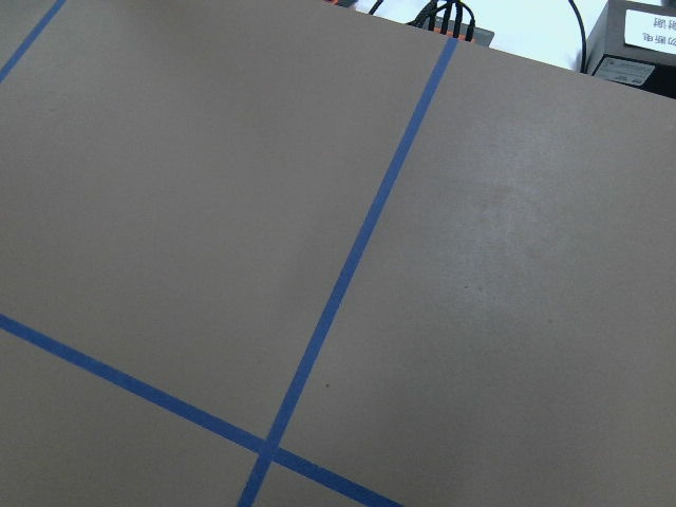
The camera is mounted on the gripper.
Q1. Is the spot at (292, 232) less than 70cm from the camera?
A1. Yes

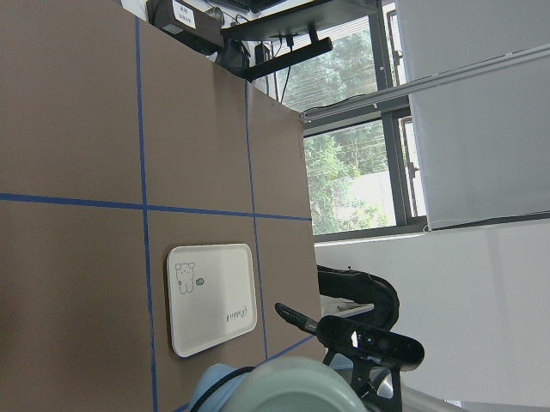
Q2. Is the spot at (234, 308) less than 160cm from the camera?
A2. Yes

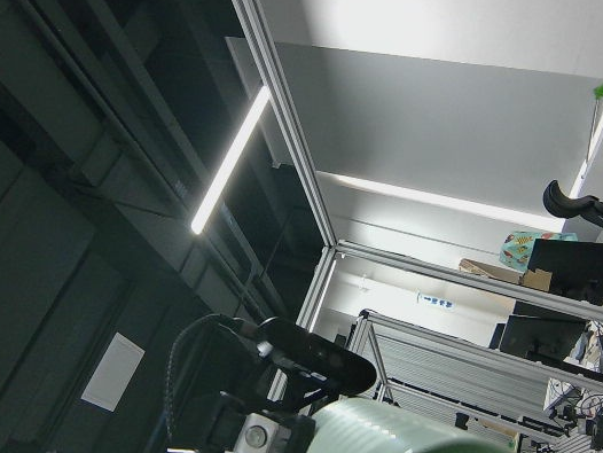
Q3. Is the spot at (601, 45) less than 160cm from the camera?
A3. No

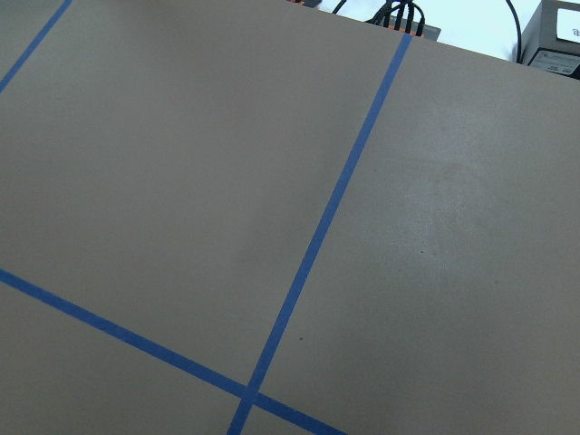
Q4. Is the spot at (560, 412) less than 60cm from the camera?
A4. Yes

